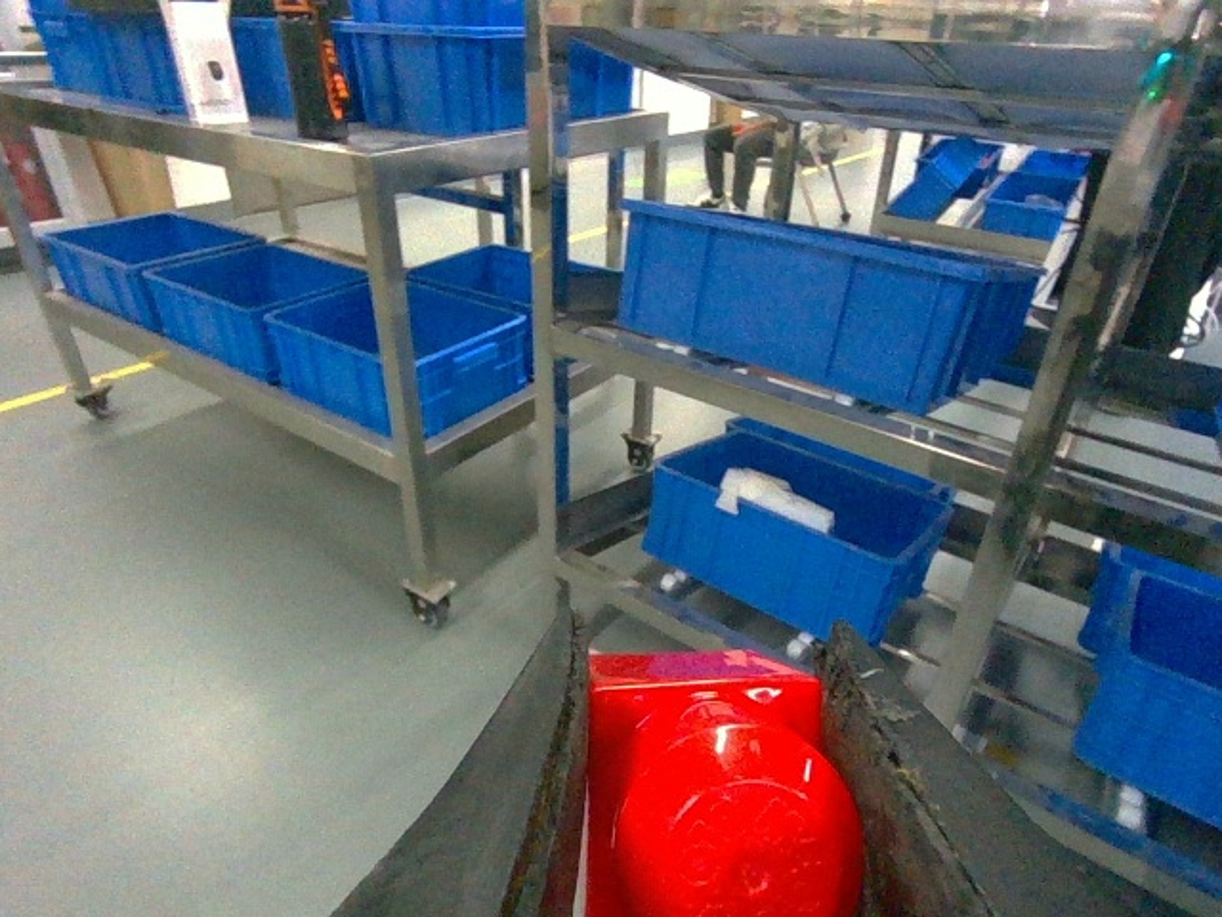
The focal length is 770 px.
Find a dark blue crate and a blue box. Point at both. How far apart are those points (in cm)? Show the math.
Dark blue crate: at (90, 256), depth ≈ 183.4 cm
Blue box: at (799, 574), depth ≈ 115.6 cm
Offset across the image ≈ 168.1 cm
Depth offset = 183.4 − 115.6 = 67.8 cm
Straight-line distance = √(offset across the image² + depth offset²) = √(168.1² + 67.8²) = 181.3 cm
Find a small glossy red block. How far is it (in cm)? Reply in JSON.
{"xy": [722, 816], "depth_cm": 7.3}
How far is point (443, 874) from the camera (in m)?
0.061
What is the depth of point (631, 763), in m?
0.083
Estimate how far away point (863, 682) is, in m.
0.082
